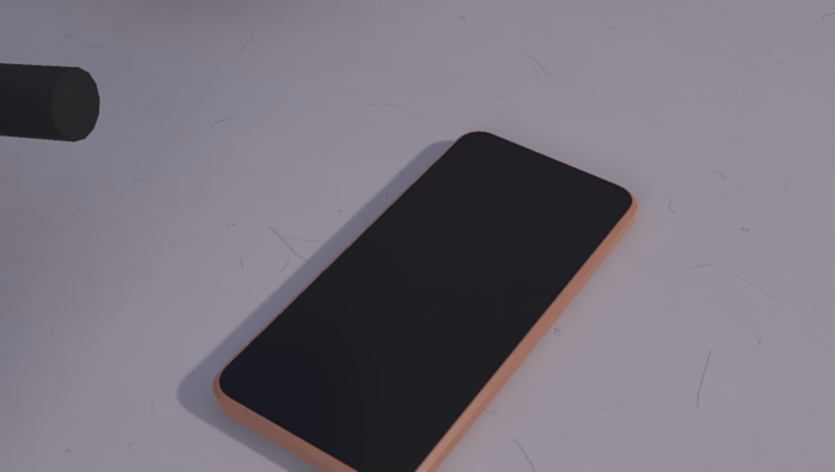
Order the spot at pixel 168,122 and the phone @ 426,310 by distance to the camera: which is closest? It looks like the phone @ 426,310 is nearer.
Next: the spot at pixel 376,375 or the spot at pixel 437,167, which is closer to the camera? The spot at pixel 376,375.
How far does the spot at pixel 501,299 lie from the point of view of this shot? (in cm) Looks like 37.4 cm.
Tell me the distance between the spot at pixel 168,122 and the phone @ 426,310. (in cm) They're about 14.2 cm apart.
